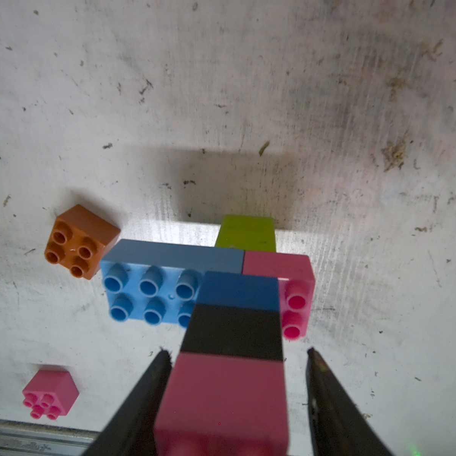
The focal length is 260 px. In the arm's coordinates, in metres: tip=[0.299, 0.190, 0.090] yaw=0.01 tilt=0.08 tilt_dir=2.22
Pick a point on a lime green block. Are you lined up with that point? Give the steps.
Lime green block: at (247, 233)
Going straight down, the gripper lands at: (247, 252)
Error right in the image ≈ 0.000 m
Error up in the image ≈ 0.021 m
Image right, in the arm's axes = (cos(yaw), sin(yaw)) = (cos(0.01), sin(0.01)) = (1.000, 0.010)
Image up, in the arm's axes = (-sin(yaw), cos(yaw)) = (-0.010, 1.000)
Move = error right * image right + error up * image up = 0.000 * (1.000, 0.010) + 0.021 * (-0.010, 1.000) = (0.000, 0.021) m
Target = tip + move = (0.299, 0.190) + (0.000, 0.021) = (0.299, 0.211) m
Length of the move = sqrt(0.000^2 + 0.021^2) = 0.021 m
Lined up (within 0.02 m)? 0.021 >= 0.02, so no
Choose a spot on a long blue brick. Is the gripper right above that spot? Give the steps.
Long blue brick: at (151, 273)
Going straight down, the gripper lands at: (247, 252)
Error right in the image ≈ -0.042 m
Error up in the image ≈ 0.020 m, after correcting for the viewing angle (in raw pixels, the point is below the landing spot)
Image right, in the arm's axes = (cos(yaw), sin(yaw)) = (cos(0.01), sin(0.01)) = (1.000, 0.010)
Image up, in the arm's axes = (-sin(yaw), cos(yaw)) = (-0.010, 1.000)
Move = error right * image right + error up * image up = -0.042 * (1.000, 0.010) + 0.020 * (-0.010, 1.000) = (-0.042, 0.020) m
Target = tip + move = (0.299, 0.190) + (-0.042, 0.020) = (0.257, 0.210) m
Length of the move = sqrt((-0.042)^2 + 0.020^2) = 0.047 m
Lined up (within 0.02 m)? 0.047 >= 0.02, so no
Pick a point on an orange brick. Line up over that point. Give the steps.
Orange brick: at (82, 239)
Going straight down, the gripper lands at: (247, 252)
Error right in the image ≈ -0.100 m
Error up in the image ≈ 0.014 m
Image right, in the arm's axes = (cos(yaw), sin(yaw)) = (cos(0.01), sin(0.01)) = (1.000, 0.010)
Image up, in the arm's axes = (-sin(yaw), cos(yaw)) = (-0.010, 1.000)
Move = error right * image right + error up * image up = -0.100 * (1.000, 0.010) + 0.014 * (-0.010, 1.000) = (-0.100, 0.013) m
Target = tip + move = (0.299, 0.190) + (-0.100, 0.013) = (0.199, 0.203) m
Length of the move = sqrt((-0.100)^2 + 0.013^2) = 0.101 m
Lined up already (within 0.02 m)? 0.101 >= 0.02, so no
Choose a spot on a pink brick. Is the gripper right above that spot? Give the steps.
Pink brick: at (49, 391)
Going straight down, the gripper lands at: (247, 252)
Error right in the image ≈ -0.166 m
Error up in the image ≈ -0.125 m
Image right, in the arm's axes = (cos(yaw), sin(yaw)) = (cos(0.01), sin(0.01)) = (1.000, 0.010)
Image up, in the arm's axes = (-sin(yaw), cos(yaw)) = (-0.010, 1.000)
Move = error right * image right + error up * image up = -0.166 * (1.000, 0.010) + (-0.125) * (-0.010, 1.000) = (-0.165, -0.127) m
Target = tip + move = (0.299, 0.190) + (-0.165, -0.127) = (0.134, 0.063) m
Length of the move = sqrt((-0.165)^2 + (-0.127)^2) = 0.208 m
Lined up (within 0.02 m)? 0.208 >= 0.02, so no
